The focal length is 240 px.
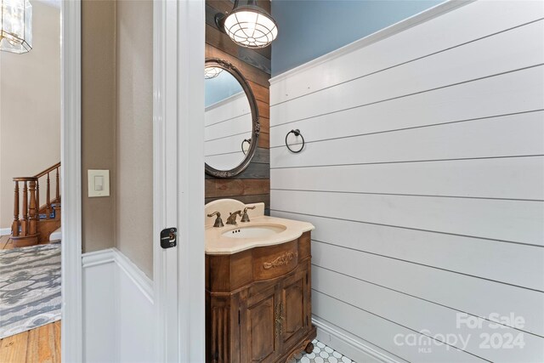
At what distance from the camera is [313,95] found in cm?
162

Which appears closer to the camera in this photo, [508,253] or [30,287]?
[508,253]

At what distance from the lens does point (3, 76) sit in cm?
381

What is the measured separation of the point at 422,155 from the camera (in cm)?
117

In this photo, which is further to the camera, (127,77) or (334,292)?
(334,292)

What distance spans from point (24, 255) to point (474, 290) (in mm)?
4412

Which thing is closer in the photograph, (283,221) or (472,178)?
(472,178)

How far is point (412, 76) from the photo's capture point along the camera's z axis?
1.20 metres

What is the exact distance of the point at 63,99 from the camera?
93cm

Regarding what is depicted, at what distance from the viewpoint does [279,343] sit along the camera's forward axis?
1.27m

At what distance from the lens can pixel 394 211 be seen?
1263 mm

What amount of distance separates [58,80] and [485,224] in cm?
628

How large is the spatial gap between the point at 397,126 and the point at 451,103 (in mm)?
241

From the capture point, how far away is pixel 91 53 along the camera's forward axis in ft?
3.25

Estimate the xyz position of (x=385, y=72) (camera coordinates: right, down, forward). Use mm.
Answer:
(622, -597, 1291)

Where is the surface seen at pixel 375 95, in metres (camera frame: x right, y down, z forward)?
(0.58, -0.48, 1.33)

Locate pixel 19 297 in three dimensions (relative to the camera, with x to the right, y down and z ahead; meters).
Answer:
(-2.14, 0.99, 1.99)

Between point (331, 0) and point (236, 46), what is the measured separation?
0.70m

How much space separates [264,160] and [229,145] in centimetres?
32

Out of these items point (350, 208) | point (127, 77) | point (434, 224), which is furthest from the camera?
point (350, 208)

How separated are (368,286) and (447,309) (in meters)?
0.37

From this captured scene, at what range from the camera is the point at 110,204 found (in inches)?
41.1

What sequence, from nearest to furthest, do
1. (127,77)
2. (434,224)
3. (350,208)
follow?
(127,77) < (434,224) < (350,208)
